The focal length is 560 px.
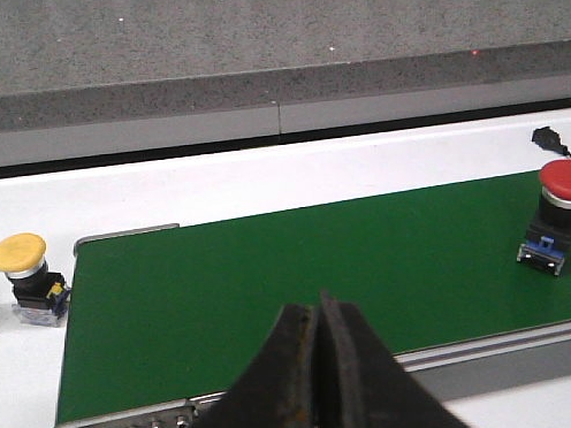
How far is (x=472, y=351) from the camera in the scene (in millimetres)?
360

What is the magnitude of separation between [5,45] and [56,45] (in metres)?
0.057

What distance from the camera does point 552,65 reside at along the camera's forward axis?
612 mm

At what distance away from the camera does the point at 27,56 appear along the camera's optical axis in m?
0.610

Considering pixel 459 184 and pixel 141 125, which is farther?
pixel 141 125

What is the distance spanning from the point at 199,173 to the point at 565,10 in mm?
456

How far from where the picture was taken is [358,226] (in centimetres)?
43.8

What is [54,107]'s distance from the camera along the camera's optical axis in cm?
57.3

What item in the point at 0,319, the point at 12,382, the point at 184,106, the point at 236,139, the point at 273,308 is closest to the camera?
the point at 273,308

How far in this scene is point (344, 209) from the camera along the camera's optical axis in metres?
0.453

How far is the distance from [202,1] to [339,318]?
0.665m

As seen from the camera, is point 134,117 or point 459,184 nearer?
point 459,184

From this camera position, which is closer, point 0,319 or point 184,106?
point 0,319

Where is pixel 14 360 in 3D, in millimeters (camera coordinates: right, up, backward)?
(-207, -112, -447)

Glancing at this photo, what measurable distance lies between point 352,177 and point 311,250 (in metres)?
0.185

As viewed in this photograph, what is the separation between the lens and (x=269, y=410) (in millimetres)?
76

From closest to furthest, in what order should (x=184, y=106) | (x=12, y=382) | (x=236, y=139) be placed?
(x=12, y=382) < (x=184, y=106) < (x=236, y=139)

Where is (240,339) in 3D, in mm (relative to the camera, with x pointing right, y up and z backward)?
(-29, -81, -368)

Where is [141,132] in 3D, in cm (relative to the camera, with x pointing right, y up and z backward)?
(-15.3, 8.6, -61.1)

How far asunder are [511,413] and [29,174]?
0.522m

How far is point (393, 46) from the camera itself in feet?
1.955

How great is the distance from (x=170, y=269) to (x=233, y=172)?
0.211 meters

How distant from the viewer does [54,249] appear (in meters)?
0.536
